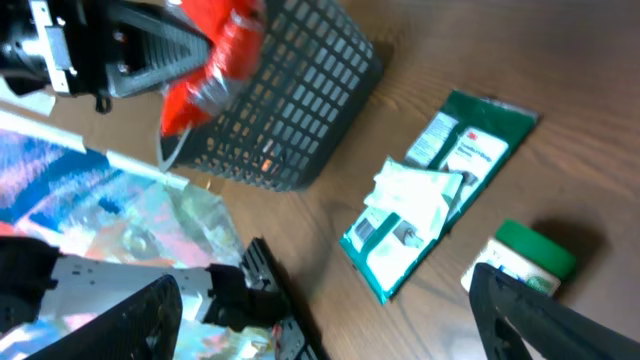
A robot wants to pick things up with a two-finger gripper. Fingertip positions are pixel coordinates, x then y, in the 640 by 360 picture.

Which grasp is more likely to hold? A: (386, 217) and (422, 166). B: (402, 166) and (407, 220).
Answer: A

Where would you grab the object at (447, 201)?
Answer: [[397, 221], [418, 166]]

